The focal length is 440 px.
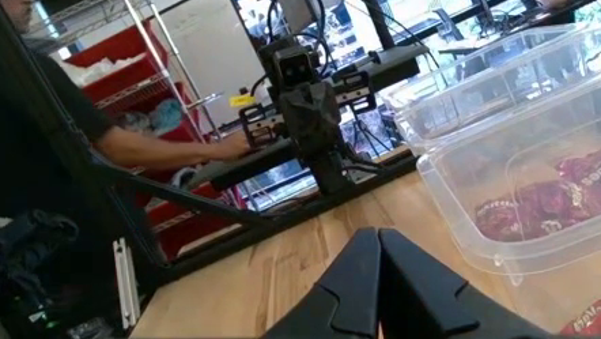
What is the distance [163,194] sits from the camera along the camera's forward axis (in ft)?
2.508

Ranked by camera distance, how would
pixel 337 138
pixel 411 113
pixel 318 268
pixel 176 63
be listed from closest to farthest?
pixel 411 113
pixel 318 268
pixel 337 138
pixel 176 63

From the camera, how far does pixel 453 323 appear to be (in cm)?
6.0

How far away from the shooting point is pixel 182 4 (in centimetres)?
299.3

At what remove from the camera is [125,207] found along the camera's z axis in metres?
0.779

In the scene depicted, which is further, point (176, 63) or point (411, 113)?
point (176, 63)

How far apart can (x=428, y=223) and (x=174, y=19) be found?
2842mm

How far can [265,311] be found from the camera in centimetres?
53.8

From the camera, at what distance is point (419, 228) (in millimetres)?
551

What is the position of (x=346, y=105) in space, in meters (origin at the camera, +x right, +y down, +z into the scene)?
(0.066, -0.090, 0.622)

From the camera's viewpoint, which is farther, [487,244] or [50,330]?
[50,330]

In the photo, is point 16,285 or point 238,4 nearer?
point 16,285

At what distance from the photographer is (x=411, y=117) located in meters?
0.499

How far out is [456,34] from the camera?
3.397 m

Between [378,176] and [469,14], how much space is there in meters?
3.236

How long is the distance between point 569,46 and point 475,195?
0.284 meters

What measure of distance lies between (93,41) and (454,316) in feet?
10.070

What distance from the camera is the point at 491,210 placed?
32.0cm

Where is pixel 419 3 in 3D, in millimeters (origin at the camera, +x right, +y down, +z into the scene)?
(995, -1381, 3600)

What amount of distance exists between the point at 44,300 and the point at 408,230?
2.082ft

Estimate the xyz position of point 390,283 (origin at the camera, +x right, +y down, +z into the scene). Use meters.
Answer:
(0.018, 0.022, 0.084)

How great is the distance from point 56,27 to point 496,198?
294.0cm

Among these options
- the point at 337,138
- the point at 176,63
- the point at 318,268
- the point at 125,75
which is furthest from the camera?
the point at 176,63
